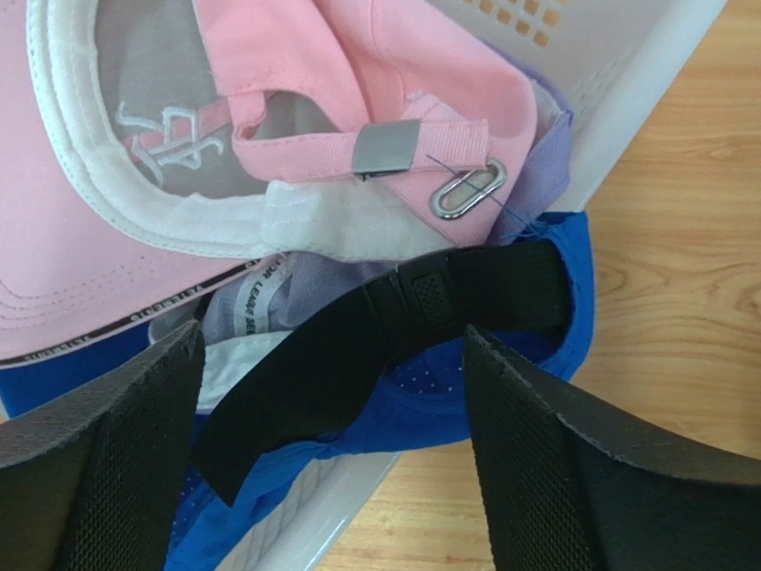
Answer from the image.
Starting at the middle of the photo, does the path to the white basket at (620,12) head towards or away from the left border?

away from

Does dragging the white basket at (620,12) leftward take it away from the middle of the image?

no

